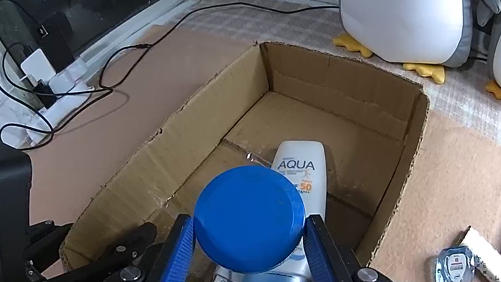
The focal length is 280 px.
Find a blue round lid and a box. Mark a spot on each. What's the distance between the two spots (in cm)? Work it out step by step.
Blue round lid: at (250, 211), depth ~ 11.3 cm
Box: at (278, 94), depth ~ 28.6 cm
Difference in the image plane ~ 8.9 cm
Depth difference = 28.6 - 11.3 = 17.3 cm
Total distance = sqrt(difference in the image plane**2 + depth difference**2) = sqrt(8.9**2 + 17.3**2) = 19.5 cm
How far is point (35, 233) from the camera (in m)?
0.16
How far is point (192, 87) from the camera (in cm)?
33.4
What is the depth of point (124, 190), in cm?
19.6
